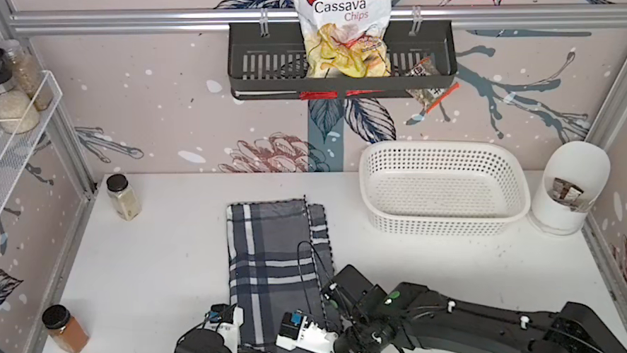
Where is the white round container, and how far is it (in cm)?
(572, 177), 106.8 cm
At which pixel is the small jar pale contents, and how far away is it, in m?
(126, 204), 1.130 m
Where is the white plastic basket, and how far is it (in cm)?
(406, 188), 121.0 cm
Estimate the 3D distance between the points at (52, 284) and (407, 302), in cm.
82.2
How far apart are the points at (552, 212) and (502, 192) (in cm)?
14.4
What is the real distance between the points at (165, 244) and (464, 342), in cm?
72.9
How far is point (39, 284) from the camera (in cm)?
110.8
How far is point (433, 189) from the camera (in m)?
1.21
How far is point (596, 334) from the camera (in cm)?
51.8
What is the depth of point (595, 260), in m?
1.10
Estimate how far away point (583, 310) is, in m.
0.52
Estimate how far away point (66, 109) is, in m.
1.13
